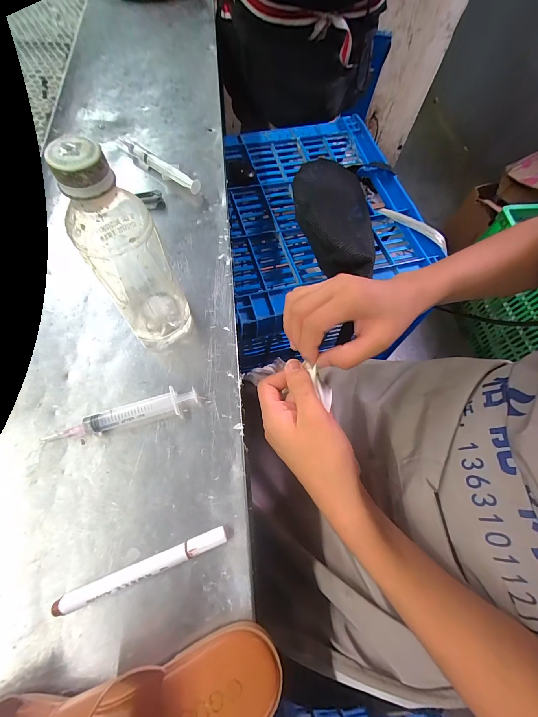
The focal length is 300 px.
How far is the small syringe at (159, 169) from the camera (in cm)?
40.4
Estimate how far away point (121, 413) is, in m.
0.259
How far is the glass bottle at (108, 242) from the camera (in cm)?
23.7
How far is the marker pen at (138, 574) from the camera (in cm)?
22.6
